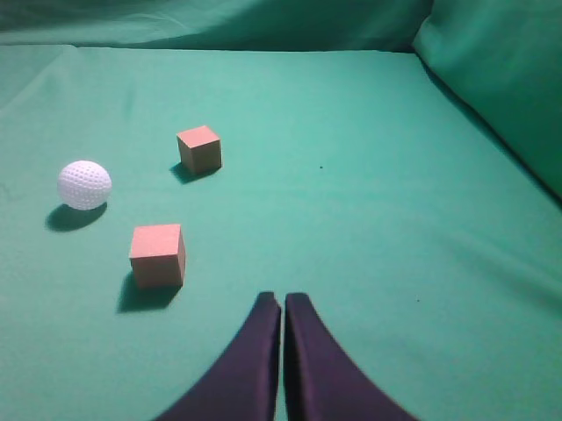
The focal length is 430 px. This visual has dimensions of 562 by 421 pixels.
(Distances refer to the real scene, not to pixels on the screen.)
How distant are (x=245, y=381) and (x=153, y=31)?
691 millimetres

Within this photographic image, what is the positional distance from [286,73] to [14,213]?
37.2cm

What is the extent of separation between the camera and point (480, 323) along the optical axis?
10.67 inches

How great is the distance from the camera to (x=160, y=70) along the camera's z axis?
0.601 m

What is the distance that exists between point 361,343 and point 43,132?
1.310ft

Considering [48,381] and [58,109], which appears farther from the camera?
[58,109]

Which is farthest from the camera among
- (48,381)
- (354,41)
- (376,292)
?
(354,41)

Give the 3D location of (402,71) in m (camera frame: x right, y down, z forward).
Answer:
(0.162, -0.167, 0.586)

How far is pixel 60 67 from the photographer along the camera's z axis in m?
0.605

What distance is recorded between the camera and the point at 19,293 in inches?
11.59

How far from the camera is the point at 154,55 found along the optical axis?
647mm

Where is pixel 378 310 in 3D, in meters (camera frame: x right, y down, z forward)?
(0.062, 0.075, 0.280)

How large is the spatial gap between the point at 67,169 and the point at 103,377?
171 millimetres

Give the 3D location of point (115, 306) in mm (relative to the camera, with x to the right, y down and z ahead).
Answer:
(-110, 73, 285)

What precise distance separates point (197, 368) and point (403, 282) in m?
0.146

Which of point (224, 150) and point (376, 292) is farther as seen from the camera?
point (224, 150)

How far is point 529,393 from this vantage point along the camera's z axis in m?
0.235

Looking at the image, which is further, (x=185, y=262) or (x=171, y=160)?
(x=171, y=160)

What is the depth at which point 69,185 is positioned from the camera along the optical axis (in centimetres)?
33.5

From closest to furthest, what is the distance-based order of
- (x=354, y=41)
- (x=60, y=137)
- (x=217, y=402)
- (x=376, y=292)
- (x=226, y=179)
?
1. (x=217, y=402)
2. (x=376, y=292)
3. (x=226, y=179)
4. (x=60, y=137)
5. (x=354, y=41)

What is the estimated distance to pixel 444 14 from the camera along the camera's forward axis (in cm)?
56.5

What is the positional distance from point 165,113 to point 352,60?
28.5 centimetres

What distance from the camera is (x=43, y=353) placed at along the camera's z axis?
258mm
